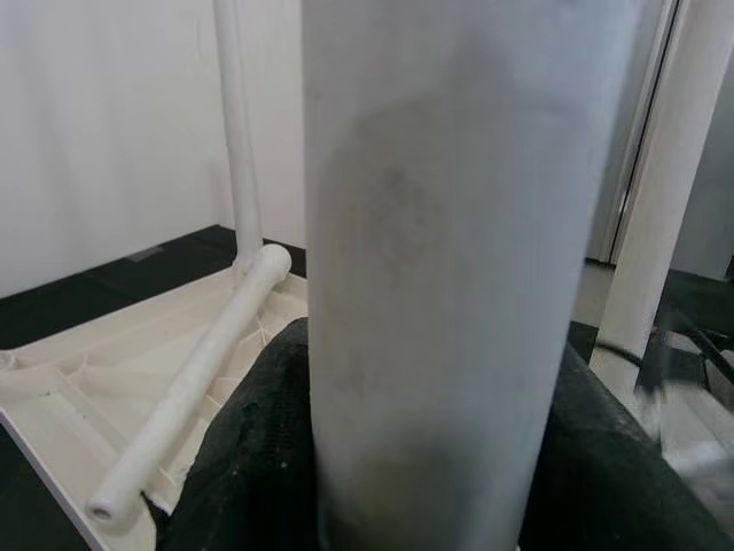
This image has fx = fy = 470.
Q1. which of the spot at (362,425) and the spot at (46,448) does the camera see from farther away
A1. The spot at (46,448)

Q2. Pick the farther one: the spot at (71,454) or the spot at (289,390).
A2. The spot at (71,454)

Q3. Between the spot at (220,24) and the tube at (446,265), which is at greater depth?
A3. The spot at (220,24)

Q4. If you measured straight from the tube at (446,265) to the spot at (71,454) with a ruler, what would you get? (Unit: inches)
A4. 18.1 inches

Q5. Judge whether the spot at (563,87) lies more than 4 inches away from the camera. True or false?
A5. False

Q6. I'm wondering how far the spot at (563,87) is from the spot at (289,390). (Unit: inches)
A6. 2.1 inches

